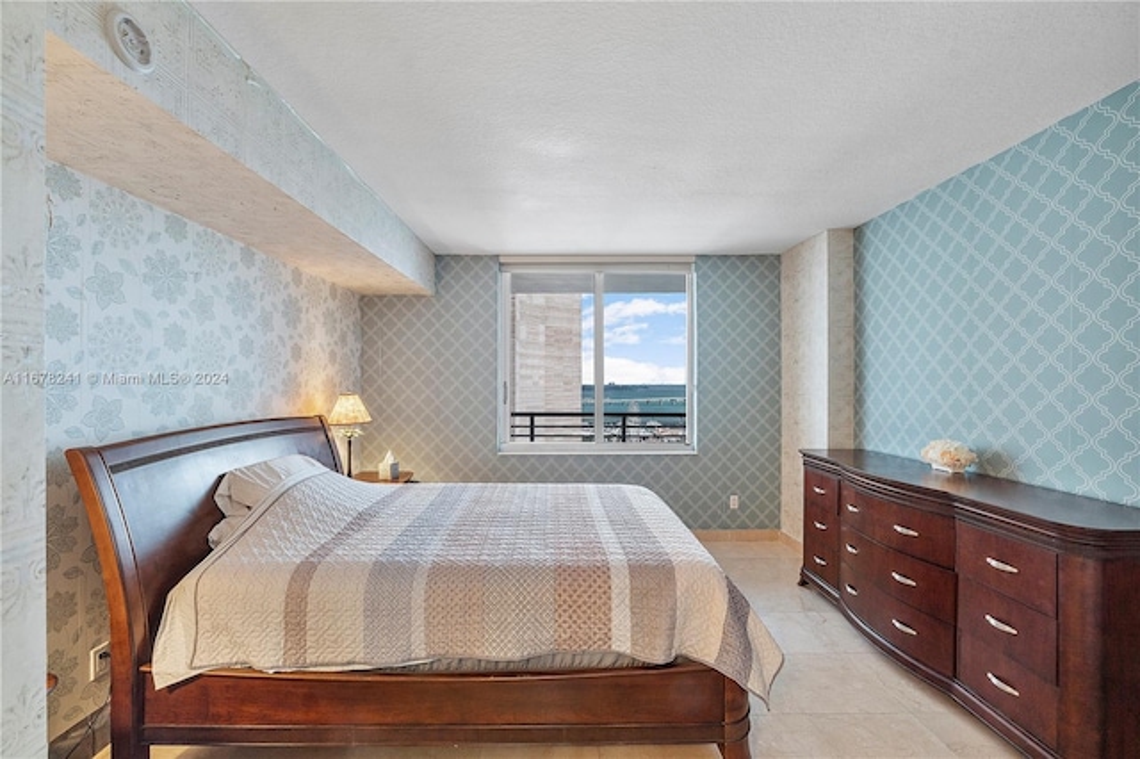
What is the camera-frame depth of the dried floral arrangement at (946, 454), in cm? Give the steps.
Edge pixels: (921, 448), (976, 463)
Real span parallel to the image plane ≈ 28.5 cm
Span in pixels = √((976 - 921)² + (463 - 448)²) = 57 px
Focal length ≈ 520 px
Depth = focal length · real span / span in pixels = 520 · 28.5 / 57 = 260.0 cm
